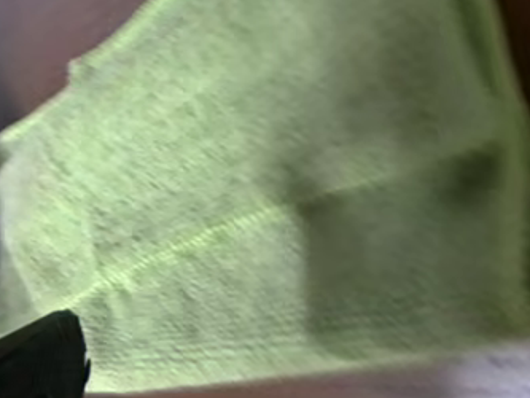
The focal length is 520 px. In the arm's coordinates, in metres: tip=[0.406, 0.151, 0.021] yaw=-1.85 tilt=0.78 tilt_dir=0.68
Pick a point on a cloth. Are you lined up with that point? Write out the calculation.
Cloth: pixel (269, 195)
Where the gripper would land if lowered vertically: (400, 325)
Gap right in the picture ≈ -0.039 m
Gap up in the picture ≈ 0.026 m
Picture right, in the arm's axes = (cos(yaw), sin(yaw)) = (cos(-1.85), sin(-1.85)) = (-0.276, -0.961)
Picture up, in the arm's axes = (-sin(yaw), cos(yaw)) = (0.961, -0.276)
Move = gap right · picture right + gap up · picture up = -0.039 · (-0.276, -0.961) + 0.026 · (0.961, -0.276) = (0.036, 0.030) m
New position = tip + move = (0.406, 0.151) + (0.036, 0.030) = (0.442, 0.181) m
Length of the move = √(0.036² + 0.030²) = 0.047 m
Lined up (within 0.02 m)? 0.047 ≥ 0.02, so no
